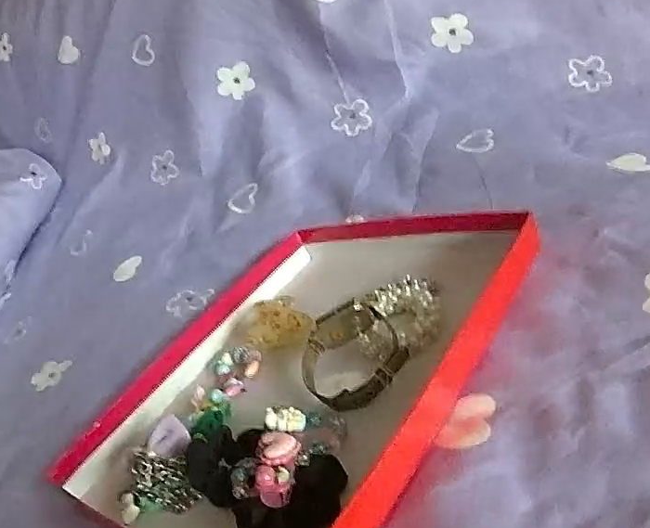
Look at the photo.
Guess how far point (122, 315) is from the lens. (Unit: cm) 50.4
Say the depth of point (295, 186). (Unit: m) 0.564
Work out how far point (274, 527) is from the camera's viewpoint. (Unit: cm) 22.5
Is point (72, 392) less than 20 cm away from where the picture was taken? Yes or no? No.
